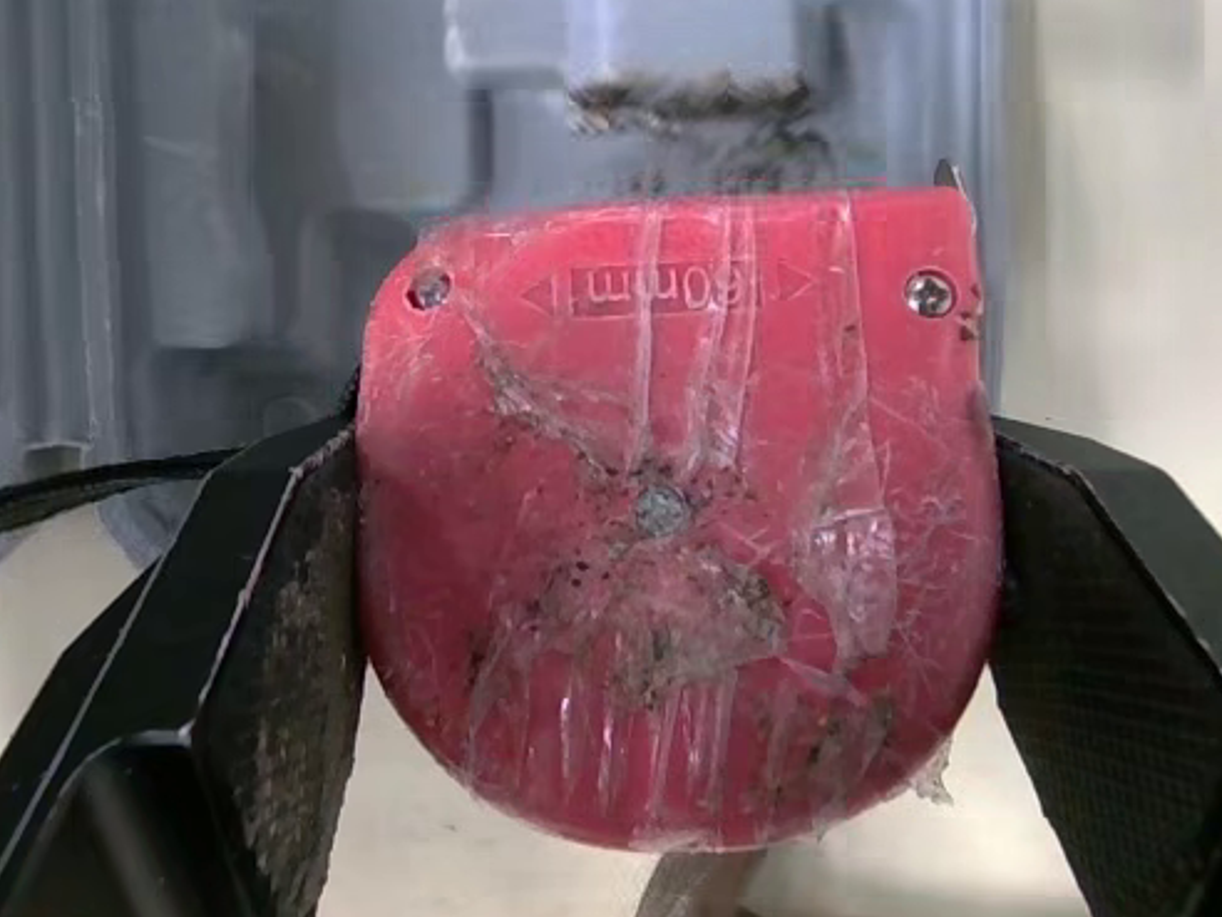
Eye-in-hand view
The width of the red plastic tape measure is 5.5 cm.
